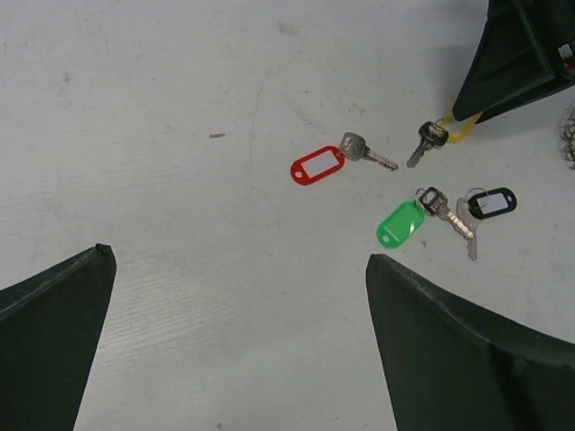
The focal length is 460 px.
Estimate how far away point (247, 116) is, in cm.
37.4
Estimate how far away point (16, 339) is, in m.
0.09
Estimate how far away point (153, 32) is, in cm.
38.5
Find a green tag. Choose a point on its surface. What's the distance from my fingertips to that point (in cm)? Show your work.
Where the fingertips would meet: at (238, 261), depth ≈ 14.9 cm
Green tag: at (392, 233), depth ≈ 36.0 cm
Ahead = object depth - fingertip depth = 36.0 - 14.9 = 21.1 cm
Right of the fingertips ≈ 11.4 cm
Down from the fingertips ≈ 0.2 cm
Distance = sqrt(ahead^2 + right^2 + down^2) = sqrt(21.1^2 + 11.4^2 + 0.2^2) = 24.0 cm
